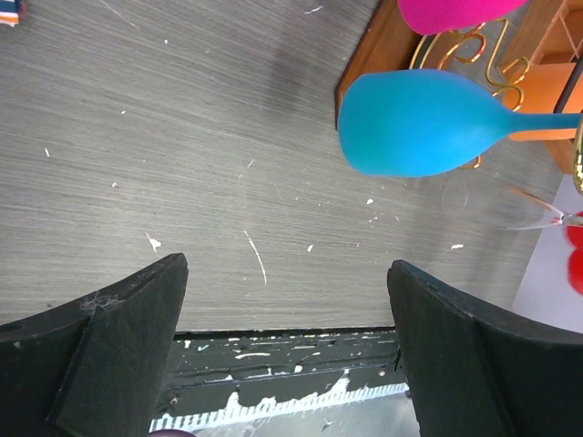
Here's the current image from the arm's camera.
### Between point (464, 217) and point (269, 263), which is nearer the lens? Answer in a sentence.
When point (269, 263) and point (464, 217) are compared by distance to the camera, the closer is point (269, 263).

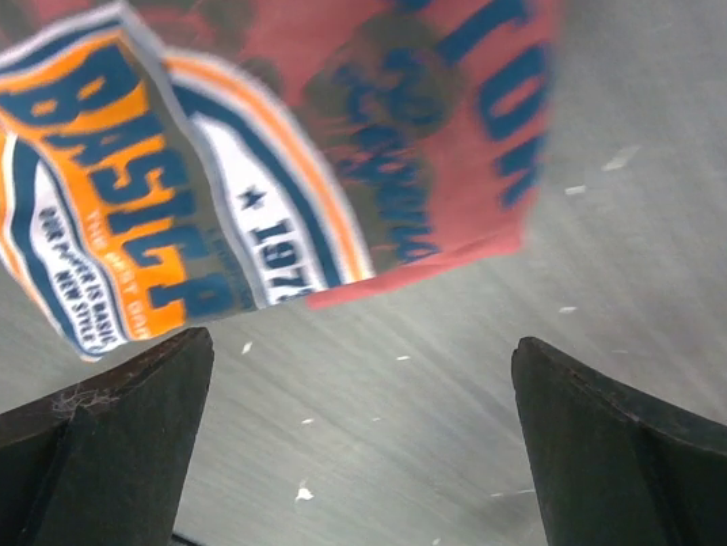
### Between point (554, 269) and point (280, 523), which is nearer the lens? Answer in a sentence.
When point (280, 523) and point (554, 269) are compared by distance to the camera, the closer is point (554, 269).

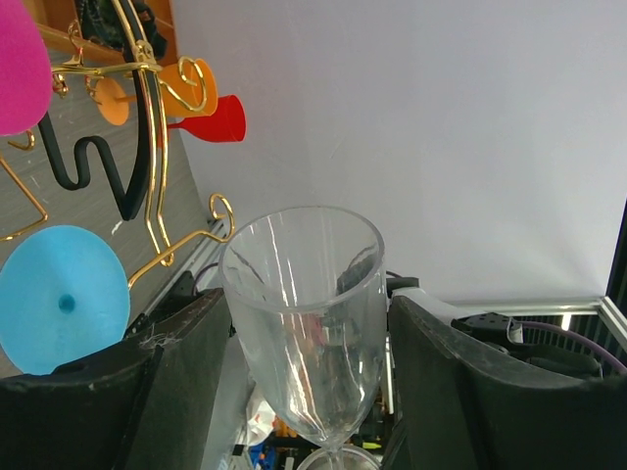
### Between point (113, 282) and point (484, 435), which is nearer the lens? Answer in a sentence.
When point (484, 435) and point (113, 282) are compared by distance to the camera, the closer is point (484, 435).

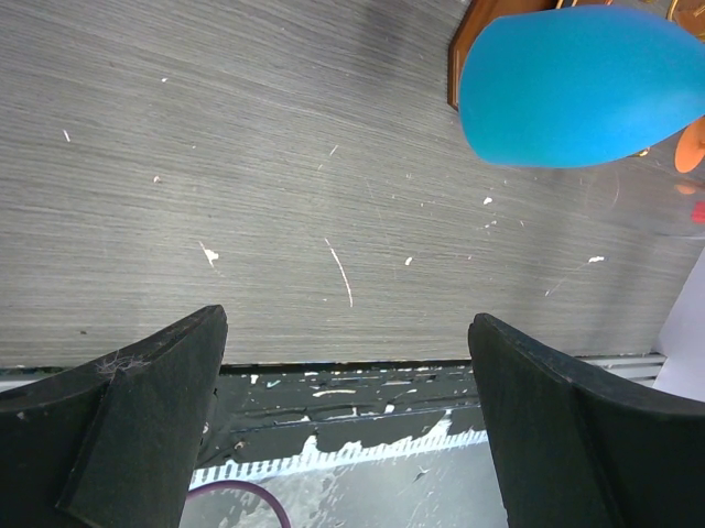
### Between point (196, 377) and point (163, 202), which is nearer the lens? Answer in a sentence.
When point (163, 202) and point (196, 377) are compared by distance to the camera, the closer is point (196, 377).

